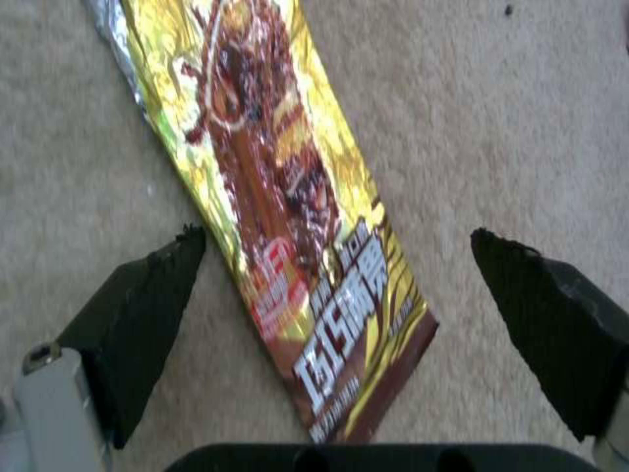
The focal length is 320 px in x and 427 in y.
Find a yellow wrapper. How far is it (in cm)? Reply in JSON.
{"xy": [287, 216], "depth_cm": 12.1}
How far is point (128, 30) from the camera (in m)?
0.104
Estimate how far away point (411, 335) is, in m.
0.142
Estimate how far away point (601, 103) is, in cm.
31.8
